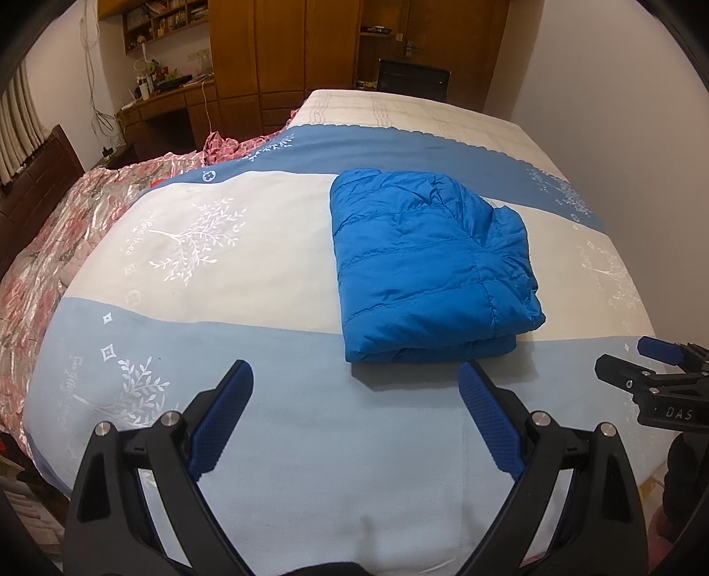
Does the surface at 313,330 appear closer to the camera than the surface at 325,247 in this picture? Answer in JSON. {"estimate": true}
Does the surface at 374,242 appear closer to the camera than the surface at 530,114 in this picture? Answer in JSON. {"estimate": true}
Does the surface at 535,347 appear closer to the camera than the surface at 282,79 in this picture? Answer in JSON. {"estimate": true}
